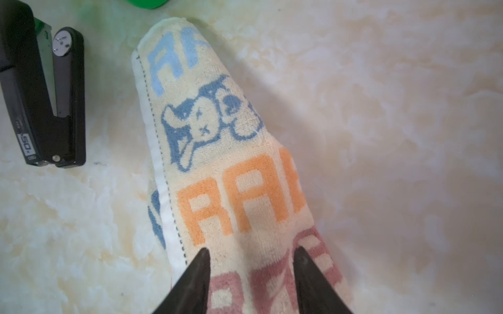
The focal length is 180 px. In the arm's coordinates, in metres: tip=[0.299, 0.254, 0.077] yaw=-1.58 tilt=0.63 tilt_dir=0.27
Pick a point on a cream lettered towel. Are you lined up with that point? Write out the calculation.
Cream lettered towel: at (228, 201)
Spot straight below the gripper: (254, 245)
Gap right in the picture: about -0.018 m
Gap up in the picture: about 0.026 m
Picture right, in the arm's axes = (cos(yaw), sin(yaw)) = (cos(-1.58), sin(-1.58)) = (-0.009, -1.000)
Picture up, in the arm's axes = (-sin(yaw), cos(yaw)) = (1.000, -0.009)
Move = gap right * picture right + gap up * picture up = -0.018 * (-0.009, -1.000) + 0.026 * (1.000, -0.009) = (0.026, 0.018) m
Goal = tip + move = (0.299, 0.254) + (0.026, 0.018) = (0.325, 0.272) m
Length of the move = sqrt(0.026^2 + 0.018^2) = 0.032 m
Lined up (within 0.02 m)? 0.032 >= 0.02, so no
